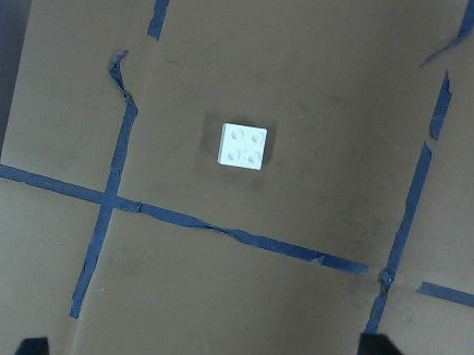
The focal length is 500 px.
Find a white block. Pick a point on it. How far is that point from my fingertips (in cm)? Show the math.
Where the fingertips would meet: at (201, 350), depth ≈ 16.0 cm
White block: at (242, 145), depth ≈ 38.2 cm
Ahead = object depth - fingertip depth = 38.2 - 16.0 = 22.2 cm
Right of the fingertips ≈ 4.6 cm
Down from the fingertips ≈ -7.2 cm
Straight-line distance = √(ahead² + right² + down²) = √(22.2² + 4.6² + (-7.2)²) = 23.8 cm
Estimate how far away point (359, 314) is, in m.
0.413
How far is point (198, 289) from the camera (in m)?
0.411
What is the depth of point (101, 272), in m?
0.409
